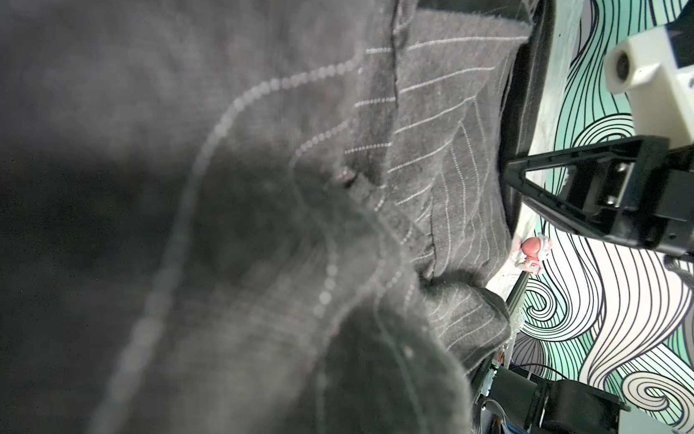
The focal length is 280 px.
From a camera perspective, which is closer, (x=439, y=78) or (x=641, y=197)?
(x=439, y=78)

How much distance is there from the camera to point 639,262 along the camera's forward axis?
0.503 meters

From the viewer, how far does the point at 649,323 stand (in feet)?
1.694

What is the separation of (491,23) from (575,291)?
0.642 meters

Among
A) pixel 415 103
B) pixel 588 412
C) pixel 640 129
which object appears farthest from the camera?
pixel 588 412

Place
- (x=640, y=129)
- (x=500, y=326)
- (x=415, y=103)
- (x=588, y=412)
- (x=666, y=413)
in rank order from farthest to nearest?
(x=666, y=413)
(x=588, y=412)
(x=500, y=326)
(x=640, y=129)
(x=415, y=103)

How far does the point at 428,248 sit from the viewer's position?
0.491 feet

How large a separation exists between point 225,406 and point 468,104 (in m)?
0.145

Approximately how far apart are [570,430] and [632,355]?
14.45 inches

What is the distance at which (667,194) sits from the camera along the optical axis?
17.7 cm

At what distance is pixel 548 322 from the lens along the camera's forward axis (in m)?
0.631

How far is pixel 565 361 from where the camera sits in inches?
24.81

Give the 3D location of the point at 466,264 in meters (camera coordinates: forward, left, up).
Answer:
(0.215, -0.090, -0.034)

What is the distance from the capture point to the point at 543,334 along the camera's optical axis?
64.5 cm

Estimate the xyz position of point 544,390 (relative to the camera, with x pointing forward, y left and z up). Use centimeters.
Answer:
(37.2, -26.3, -21.6)

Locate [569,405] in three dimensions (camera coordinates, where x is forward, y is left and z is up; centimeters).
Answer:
(34.4, -27.4, -21.6)

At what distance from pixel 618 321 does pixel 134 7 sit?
2.555ft

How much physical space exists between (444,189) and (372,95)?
0.259 ft

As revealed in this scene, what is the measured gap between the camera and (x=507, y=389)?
15.00 inches

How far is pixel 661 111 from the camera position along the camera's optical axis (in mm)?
204

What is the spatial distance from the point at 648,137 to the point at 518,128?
3.07 inches

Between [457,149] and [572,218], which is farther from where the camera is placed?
[572,218]

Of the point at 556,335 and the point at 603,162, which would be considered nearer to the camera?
the point at 603,162
